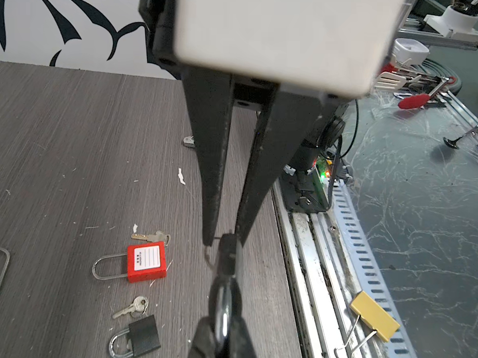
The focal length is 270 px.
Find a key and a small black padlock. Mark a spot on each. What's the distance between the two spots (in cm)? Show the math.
Key: pixel (139, 306), depth: about 31.5 cm
Small black padlock: pixel (141, 330), depth: about 29.1 cm
Gap in the image plane: about 1.8 cm
Depth gap = 31.5 - 29.1 = 2.4 cm
Straight-line distance = sqrt(gap in the image plane^2 + depth gap^2) = sqrt(1.8^2 + 2.4^2) = 3.0 cm
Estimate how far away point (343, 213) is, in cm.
44.2
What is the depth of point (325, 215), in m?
0.43
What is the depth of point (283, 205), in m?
0.44
